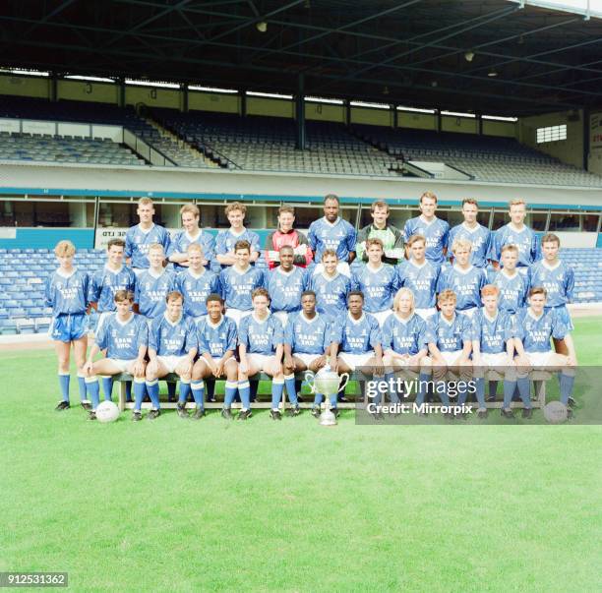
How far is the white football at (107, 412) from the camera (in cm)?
688.3
